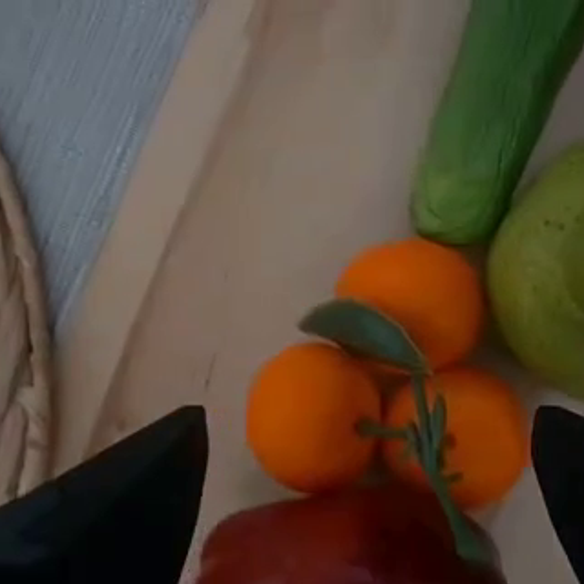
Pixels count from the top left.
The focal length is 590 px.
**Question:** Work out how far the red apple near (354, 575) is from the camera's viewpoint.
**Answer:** 141 mm

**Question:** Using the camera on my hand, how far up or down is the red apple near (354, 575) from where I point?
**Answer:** down 47 mm

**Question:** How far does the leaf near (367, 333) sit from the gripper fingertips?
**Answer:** 56 mm

